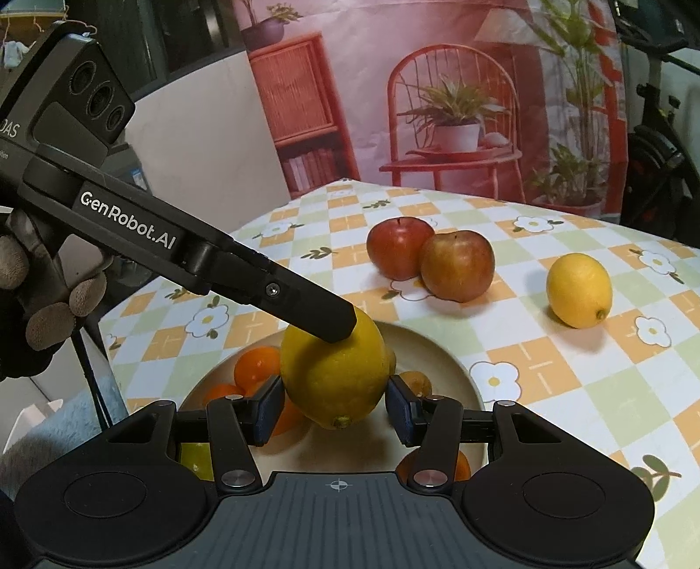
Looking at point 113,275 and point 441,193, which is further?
point 113,275

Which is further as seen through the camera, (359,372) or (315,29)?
(315,29)

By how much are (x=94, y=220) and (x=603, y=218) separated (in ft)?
4.607

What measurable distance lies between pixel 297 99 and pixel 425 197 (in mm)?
527

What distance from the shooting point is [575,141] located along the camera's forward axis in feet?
2.501

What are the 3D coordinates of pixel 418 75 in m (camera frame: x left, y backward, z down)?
(-0.229, -0.716, -0.638)

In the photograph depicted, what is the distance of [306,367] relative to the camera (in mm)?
128

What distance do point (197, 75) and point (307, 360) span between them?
1.323 metres

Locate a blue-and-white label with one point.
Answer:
(139,180)

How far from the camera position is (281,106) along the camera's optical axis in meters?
0.778

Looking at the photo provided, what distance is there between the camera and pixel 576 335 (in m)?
0.207

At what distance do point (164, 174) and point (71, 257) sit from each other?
1319mm

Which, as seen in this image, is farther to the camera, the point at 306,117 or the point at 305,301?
the point at 306,117

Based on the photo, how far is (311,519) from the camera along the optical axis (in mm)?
47

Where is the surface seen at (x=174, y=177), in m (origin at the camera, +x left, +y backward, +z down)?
(0.671, -1.175, -0.541)

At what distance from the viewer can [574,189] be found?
0.862 meters

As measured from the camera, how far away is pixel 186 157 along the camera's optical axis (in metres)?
1.132

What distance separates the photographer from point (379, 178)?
0.907 meters
